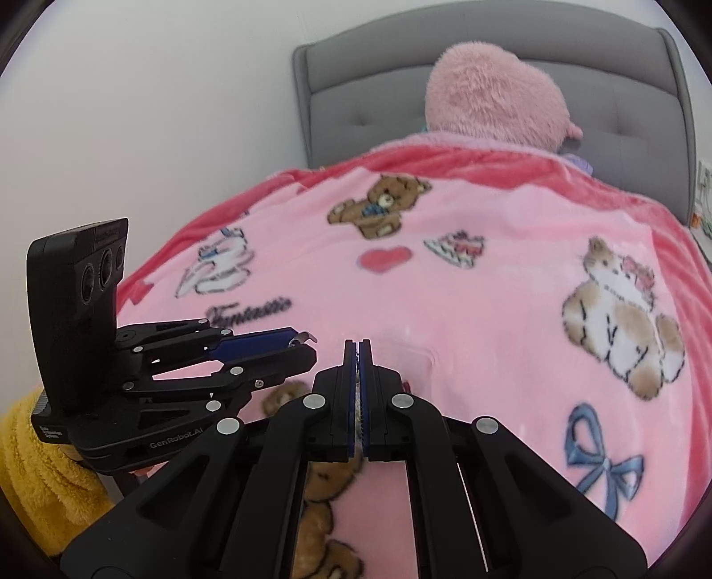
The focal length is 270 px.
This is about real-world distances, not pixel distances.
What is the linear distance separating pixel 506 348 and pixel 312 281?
29.0cm

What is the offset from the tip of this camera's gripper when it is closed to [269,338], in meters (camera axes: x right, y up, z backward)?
(-0.055, 0.000, -0.036)

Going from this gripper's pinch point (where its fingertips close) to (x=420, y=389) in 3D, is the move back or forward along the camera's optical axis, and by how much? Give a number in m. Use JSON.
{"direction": "forward", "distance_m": 0.119}

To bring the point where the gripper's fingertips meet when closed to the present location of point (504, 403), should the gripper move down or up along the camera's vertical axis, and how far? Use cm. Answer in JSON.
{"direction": "down", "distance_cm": 7.4}

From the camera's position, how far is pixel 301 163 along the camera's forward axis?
116.3 cm

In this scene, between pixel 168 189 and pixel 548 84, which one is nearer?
pixel 548 84

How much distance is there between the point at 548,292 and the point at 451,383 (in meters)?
0.174

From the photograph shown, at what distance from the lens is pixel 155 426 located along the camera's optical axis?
8.1cm

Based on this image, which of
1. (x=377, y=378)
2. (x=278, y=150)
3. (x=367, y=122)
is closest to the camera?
(x=377, y=378)

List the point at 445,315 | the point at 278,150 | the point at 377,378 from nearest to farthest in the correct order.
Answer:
the point at 377,378
the point at 445,315
the point at 278,150

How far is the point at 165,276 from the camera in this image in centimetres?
56.1

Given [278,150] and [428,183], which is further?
[278,150]

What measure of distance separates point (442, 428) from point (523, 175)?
577mm

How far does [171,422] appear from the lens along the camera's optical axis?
0.084 metres

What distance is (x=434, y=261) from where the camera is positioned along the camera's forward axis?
0.391 m

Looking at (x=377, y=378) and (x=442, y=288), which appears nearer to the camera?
(x=377, y=378)

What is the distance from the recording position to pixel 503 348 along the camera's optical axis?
0.248 metres

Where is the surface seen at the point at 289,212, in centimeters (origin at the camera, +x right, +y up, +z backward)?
(-15.9, 16.9, -64.4)

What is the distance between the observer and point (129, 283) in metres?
0.573

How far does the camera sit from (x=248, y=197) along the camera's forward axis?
30.38 inches

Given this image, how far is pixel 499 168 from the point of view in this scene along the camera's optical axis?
493 millimetres

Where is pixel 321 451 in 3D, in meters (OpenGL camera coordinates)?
(-0.009, -0.048, -0.067)

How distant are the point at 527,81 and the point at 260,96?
0.984 m

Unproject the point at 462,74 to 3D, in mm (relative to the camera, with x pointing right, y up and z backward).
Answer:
(266, 509, -492)

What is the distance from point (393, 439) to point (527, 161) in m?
0.628

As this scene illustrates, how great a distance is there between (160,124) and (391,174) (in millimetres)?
822

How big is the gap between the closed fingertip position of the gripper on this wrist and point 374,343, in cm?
18.4
